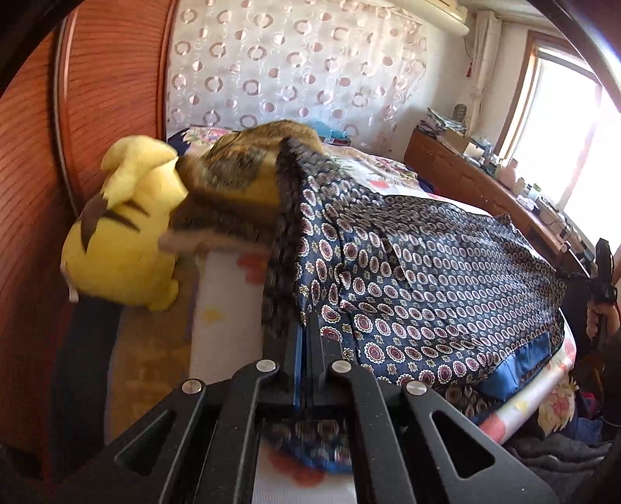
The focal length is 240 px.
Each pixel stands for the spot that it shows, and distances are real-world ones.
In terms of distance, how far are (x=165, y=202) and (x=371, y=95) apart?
2010mm

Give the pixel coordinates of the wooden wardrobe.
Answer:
(35, 194)

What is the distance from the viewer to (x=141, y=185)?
1.225 ft

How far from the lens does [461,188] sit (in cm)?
146.3

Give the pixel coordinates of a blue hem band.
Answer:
(520, 368)

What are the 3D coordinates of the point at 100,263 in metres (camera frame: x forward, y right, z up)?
(0.268, -0.312, -0.005)

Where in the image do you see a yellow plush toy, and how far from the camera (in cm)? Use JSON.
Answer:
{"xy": [124, 233], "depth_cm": 30.3}

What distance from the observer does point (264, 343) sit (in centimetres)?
16.3

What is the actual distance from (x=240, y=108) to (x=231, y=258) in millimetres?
1928

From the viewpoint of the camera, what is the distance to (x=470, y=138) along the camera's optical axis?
1.535 m

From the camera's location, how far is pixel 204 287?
0.192 meters

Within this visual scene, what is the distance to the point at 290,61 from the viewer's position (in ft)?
4.611

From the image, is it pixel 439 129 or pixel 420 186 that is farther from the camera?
pixel 439 129

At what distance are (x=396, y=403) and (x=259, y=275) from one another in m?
0.168

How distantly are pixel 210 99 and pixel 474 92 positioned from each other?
232.8 centimetres

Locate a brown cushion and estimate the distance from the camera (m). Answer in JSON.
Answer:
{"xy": [241, 182], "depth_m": 0.256}

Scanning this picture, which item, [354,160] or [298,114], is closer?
[354,160]

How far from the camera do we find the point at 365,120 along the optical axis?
72.16 inches

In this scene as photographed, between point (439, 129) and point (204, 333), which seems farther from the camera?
point (439, 129)

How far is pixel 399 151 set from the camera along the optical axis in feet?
6.869

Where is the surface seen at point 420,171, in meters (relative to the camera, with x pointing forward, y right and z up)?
(1.927, 1.063, 0.820)
